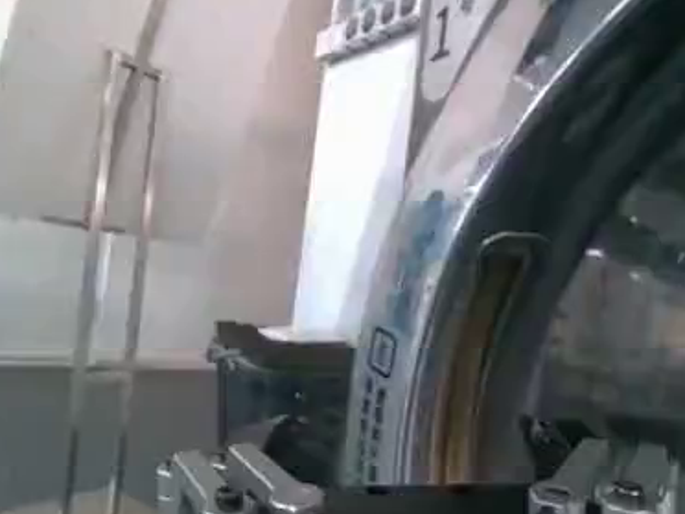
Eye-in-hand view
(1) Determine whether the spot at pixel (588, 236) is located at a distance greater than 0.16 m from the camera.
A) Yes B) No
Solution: A
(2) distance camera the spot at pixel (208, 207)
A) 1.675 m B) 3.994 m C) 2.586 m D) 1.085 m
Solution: A
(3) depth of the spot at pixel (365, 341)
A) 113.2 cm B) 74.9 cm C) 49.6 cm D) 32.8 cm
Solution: D
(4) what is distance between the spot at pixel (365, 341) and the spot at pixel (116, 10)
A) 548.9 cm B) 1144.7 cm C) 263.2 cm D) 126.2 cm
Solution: D
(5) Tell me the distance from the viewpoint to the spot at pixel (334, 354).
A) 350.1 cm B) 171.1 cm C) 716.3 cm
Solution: B
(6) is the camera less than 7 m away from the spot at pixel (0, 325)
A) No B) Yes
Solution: B
